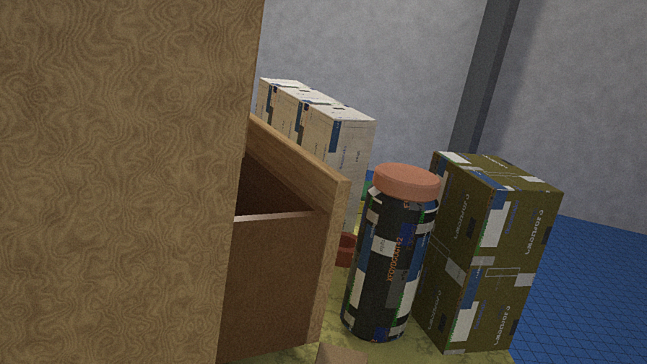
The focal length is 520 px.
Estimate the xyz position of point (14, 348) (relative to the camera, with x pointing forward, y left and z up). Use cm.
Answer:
(27.2, 16.0, -8.6)

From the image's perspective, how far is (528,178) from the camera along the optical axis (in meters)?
0.453

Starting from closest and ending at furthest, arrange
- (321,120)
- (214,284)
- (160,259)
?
(160,259)
(214,284)
(321,120)

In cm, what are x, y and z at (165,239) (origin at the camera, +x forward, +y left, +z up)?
(29.2, 8.8, -3.2)

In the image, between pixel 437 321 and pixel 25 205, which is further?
pixel 437 321

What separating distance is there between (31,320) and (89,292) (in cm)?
3.0

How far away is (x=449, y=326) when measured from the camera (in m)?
0.452

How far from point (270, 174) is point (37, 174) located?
0.215 m

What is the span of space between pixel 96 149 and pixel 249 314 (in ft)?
0.570

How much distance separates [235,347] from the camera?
381 mm

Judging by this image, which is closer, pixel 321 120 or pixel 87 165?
pixel 87 165

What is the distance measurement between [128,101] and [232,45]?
0.194ft

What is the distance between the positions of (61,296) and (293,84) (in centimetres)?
52.2

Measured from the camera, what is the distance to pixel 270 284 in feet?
1.232

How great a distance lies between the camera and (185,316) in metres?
0.319

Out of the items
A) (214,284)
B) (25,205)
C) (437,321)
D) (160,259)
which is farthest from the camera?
(437,321)

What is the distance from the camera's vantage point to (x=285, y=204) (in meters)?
0.419

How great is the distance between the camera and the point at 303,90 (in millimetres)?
719

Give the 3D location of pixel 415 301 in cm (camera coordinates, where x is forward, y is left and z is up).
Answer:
(50.5, -8.9, -11.5)

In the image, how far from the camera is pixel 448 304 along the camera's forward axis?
0.456 meters

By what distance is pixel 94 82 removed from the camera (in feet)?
0.798

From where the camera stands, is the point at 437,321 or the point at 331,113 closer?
the point at 437,321

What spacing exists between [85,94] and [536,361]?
6.392 ft
